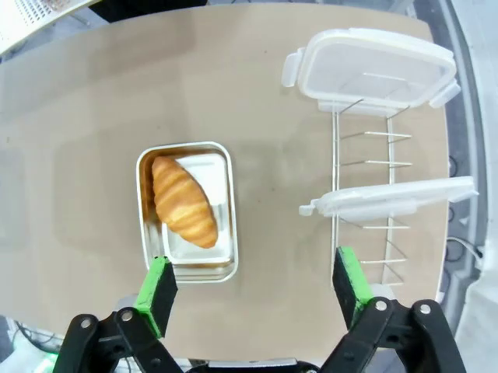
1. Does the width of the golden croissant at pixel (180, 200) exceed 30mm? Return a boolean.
true
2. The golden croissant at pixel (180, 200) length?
I'd say 136mm.
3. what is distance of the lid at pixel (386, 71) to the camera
Roughly 284mm from the viewpoint.
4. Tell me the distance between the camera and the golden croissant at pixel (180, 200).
365mm from the camera.
